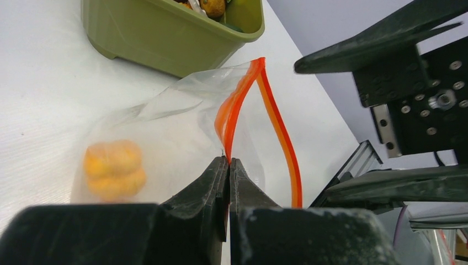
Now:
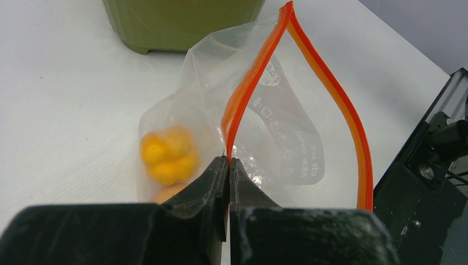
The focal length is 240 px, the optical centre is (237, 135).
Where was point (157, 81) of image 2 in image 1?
[117, 90]
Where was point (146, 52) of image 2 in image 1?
[113, 57]
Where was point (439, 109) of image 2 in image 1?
[347, 169]
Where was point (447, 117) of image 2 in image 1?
[352, 177]
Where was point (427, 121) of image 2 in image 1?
[338, 177]
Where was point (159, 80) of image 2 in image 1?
[120, 89]
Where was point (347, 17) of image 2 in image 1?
[297, 76]
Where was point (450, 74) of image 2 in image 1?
[359, 143]
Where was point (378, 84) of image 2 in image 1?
[310, 139]
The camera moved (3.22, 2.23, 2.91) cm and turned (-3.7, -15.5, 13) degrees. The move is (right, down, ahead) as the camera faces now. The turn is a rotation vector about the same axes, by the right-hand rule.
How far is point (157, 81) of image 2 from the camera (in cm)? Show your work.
Same point in image 1: (117, 90)
Lens distortion: small
Corrected for the turn = (117, 90) rotated by (3.7, 15.5, -13) degrees = (181, 98)
Disparity in x = 181 - 157 = 24 px
Pixels from centre = 181 - 237 = -56 px
Depth = (focal length × move right - pixels from centre × move ahead) / disparity = (240 × 3.22 - (-56) × 2.91) / 24 = (772.8 - (-162.96)) / 24 = 935.76 / 24 = 39.0 cm
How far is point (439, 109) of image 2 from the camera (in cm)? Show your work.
Same point in image 1: (347, 169)
Lens distortion: small
Corrected for the turn = (347, 169) rotated by (3.7, 15.5, -13) degrees = (442, 120)
Disparity in y = 120 - 109 = 11 px
Pixels from centre = 120 - 135 = -15 px
Depth = (focal length × move down - pixels from centre × move ahead) / disparity = (240 × 2.23 - (-15) × 2.91) / 11 = (535.2 - (-43.65)) / 11 = 578.85 / 11 = 52.6 cm
